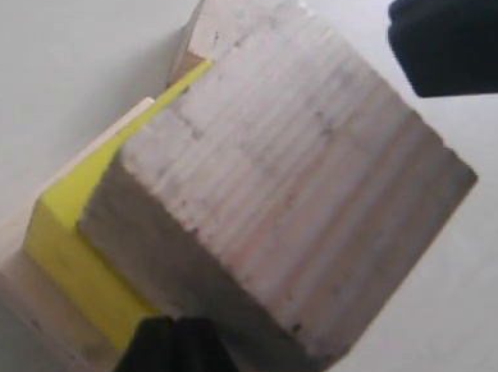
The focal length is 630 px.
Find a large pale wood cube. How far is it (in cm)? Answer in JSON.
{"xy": [277, 201], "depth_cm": 10.4}
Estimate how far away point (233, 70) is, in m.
0.109
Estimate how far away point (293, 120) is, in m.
0.109
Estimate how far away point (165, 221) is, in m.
0.102
